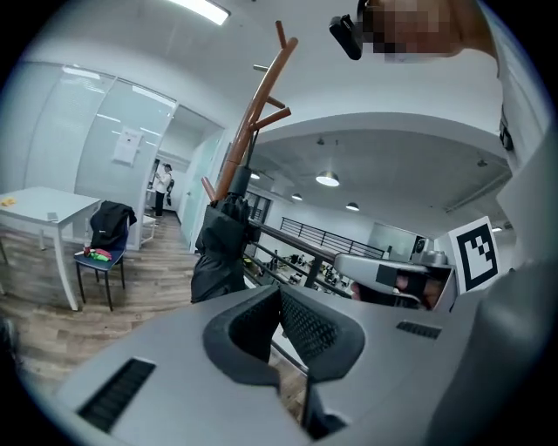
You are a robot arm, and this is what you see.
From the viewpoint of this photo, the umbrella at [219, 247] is 20.2cm away.
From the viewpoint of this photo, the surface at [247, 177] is 25.6cm away.
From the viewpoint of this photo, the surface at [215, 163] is 209.4cm away.
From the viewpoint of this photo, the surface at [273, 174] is 557.3cm away.
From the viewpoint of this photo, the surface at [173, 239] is 236.5cm away.
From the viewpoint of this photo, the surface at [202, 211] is 216.0cm away.
